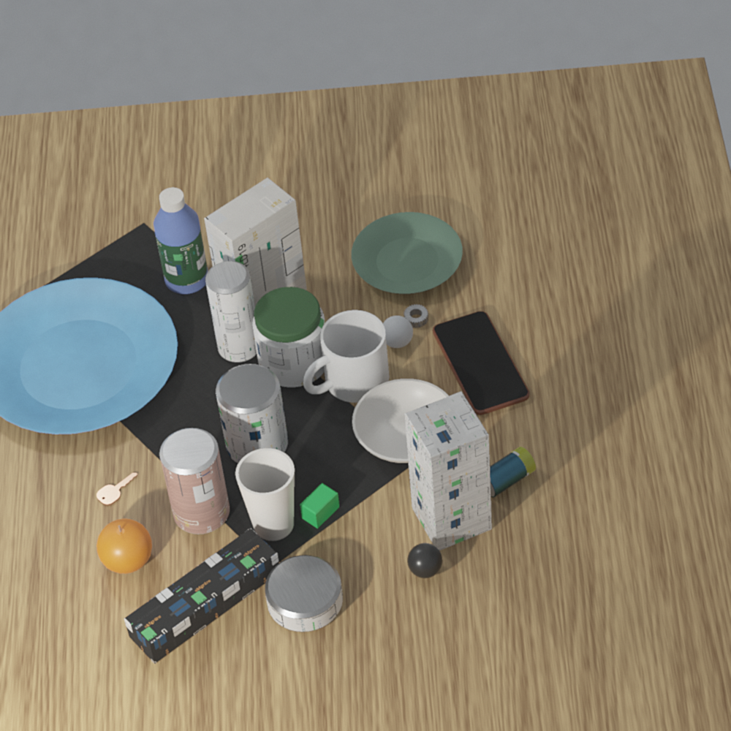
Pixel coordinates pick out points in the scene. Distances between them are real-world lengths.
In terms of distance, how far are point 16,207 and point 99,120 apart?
18.8 cm

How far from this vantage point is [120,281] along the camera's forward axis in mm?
2720

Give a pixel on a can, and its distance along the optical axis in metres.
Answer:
[251,411], 2.430 metres

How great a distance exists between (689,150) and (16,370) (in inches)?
36.43

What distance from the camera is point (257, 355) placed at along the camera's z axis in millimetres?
2585

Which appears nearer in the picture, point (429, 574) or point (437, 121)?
point (429, 574)

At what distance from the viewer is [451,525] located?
7.849 ft

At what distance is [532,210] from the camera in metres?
2.755

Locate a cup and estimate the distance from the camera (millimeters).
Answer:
(268,491), 2447 millimeters

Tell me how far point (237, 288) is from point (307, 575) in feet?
1.215

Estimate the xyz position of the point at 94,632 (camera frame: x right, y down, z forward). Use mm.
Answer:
(-303, 299, 2378)

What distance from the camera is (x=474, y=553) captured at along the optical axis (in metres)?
2.415

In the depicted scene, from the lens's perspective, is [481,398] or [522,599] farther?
[481,398]

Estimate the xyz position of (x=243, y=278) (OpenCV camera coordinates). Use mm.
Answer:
(-145, -103, 2527)

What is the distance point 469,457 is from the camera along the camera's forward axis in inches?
91.09

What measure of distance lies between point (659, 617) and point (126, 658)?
0.591 meters

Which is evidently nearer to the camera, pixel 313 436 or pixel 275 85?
pixel 313 436

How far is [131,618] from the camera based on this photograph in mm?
2340

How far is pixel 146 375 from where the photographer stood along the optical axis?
8.536ft
